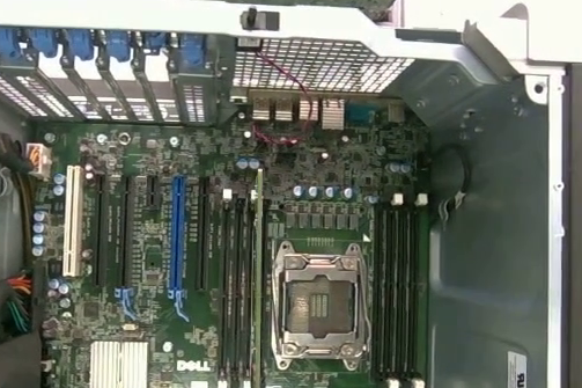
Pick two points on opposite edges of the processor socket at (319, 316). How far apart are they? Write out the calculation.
Real span ≈ 8.2 cm
Edge pixels: (319, 357), (321, 254)
Span in the image = √((321 - 319)² + (357 - 254)²) = 103 px
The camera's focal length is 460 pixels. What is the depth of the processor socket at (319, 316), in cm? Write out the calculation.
Distance from the camera = focal length × real span / span in the image = 460 × 8.2 / 103 = 36.6 cm
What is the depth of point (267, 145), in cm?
37.0
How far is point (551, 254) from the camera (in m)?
0.23
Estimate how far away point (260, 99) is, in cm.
35.2
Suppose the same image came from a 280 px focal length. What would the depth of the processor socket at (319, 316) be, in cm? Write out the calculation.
Distance from the camera = focal length × real span / span in the image = 280 × 8.2 / 103 = 22.3 cm
